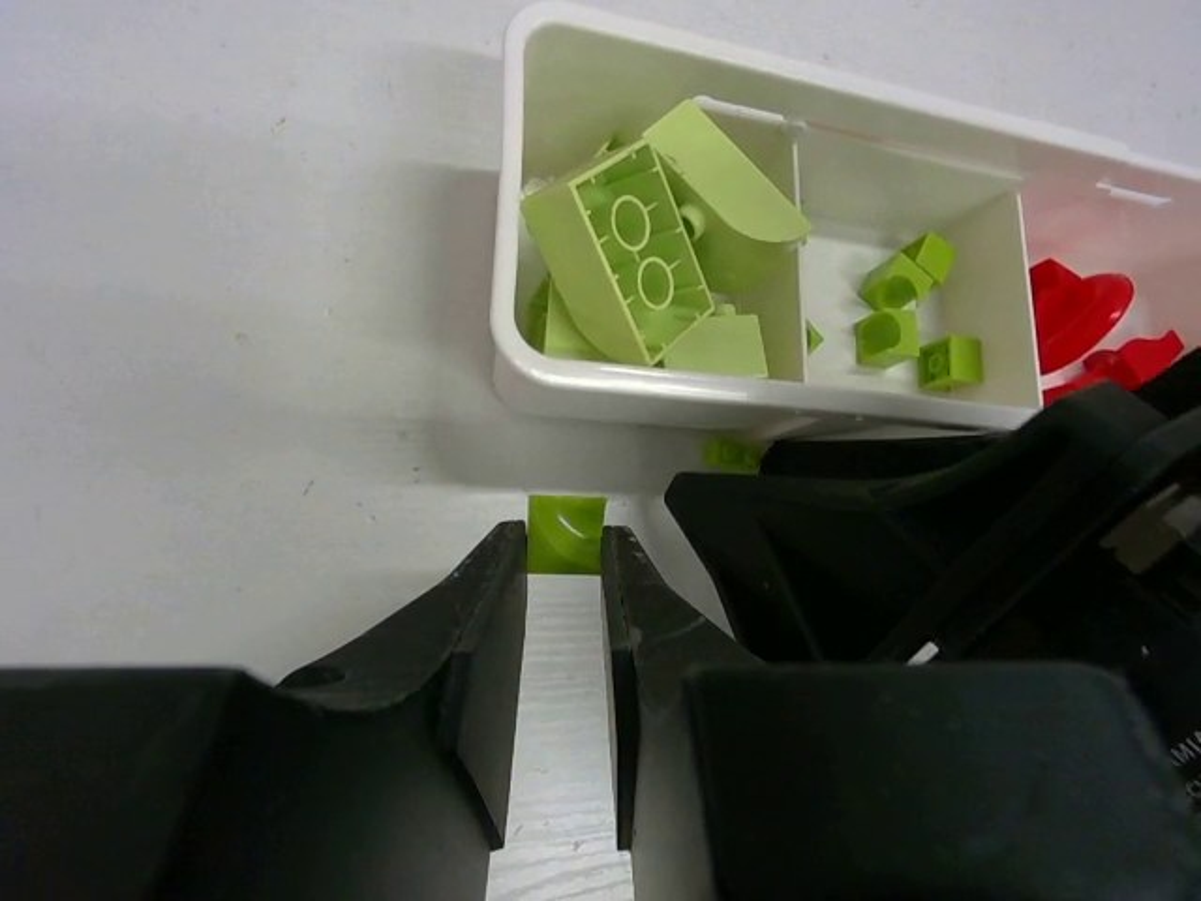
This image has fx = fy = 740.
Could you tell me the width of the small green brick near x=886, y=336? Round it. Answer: Roughly 2 cm.
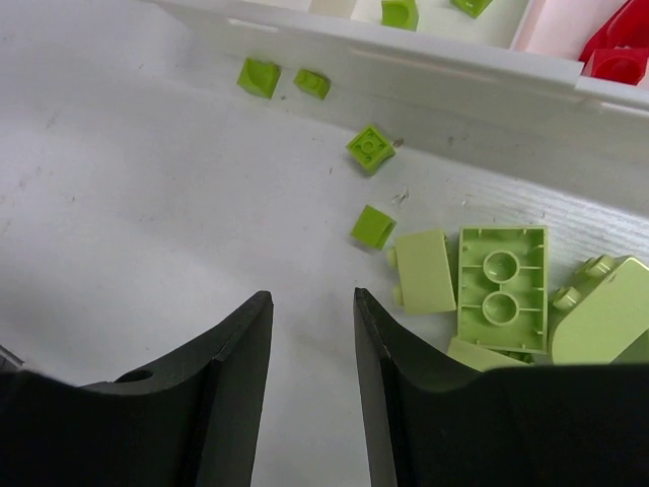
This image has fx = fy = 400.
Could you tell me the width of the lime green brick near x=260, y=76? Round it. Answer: Roughly 2 cm.
